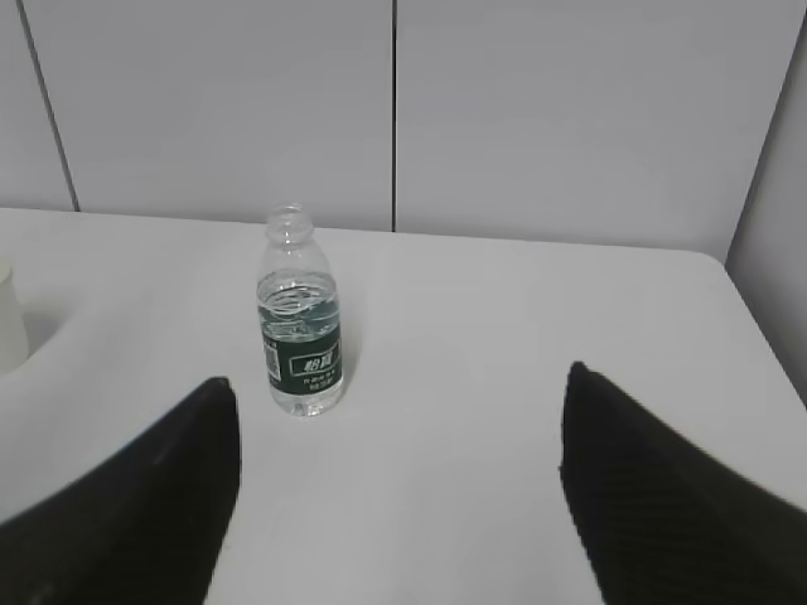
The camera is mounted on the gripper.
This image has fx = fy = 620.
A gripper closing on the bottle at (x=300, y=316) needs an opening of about 6 centimeters.
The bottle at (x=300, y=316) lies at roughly 45 centimeters from the camera.
